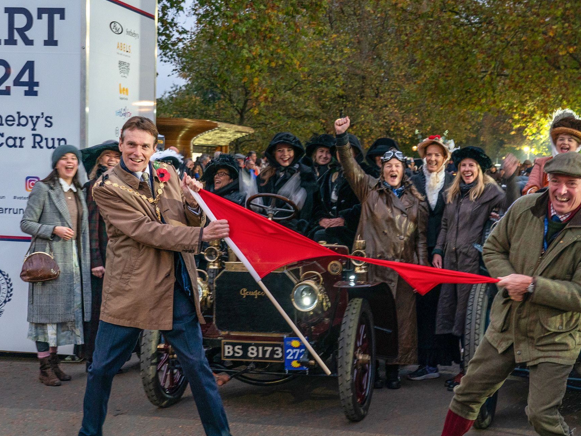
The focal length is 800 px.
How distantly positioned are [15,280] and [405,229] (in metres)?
3.67

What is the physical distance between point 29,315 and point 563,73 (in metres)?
17.6

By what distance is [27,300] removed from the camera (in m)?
7.34

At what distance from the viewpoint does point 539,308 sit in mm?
4062

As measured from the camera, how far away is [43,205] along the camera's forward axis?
6.87 m

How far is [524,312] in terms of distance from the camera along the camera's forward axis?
4115 millimetres

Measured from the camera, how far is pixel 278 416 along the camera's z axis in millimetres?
5827

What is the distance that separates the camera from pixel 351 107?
33.9 meters

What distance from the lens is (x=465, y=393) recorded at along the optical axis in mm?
4349

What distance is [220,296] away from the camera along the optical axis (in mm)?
5928

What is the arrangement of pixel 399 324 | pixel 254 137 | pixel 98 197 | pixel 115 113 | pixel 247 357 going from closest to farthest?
pixel 98 197, pixel 247 357, pixel 399 324, pixel 115 113, pixel 254 137

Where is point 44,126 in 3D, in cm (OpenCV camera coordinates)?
(-226, -84, 749)

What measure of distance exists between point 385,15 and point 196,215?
98.6 ft

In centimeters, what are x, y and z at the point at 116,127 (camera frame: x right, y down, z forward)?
(-172, -89, 801)

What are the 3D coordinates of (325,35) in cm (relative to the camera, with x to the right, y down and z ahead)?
(135, -705, 3099)

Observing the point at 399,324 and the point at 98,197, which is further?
the point at 399,324

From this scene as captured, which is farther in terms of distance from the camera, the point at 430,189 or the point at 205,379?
the point at 430,189

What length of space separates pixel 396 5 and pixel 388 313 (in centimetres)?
1803

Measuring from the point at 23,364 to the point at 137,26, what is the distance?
358cm

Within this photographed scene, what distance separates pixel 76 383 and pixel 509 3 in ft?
57.2

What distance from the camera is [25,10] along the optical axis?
7.45 metres

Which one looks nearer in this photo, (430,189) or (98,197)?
(98,197)

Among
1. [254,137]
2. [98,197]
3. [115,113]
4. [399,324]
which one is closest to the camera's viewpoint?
[98,197]
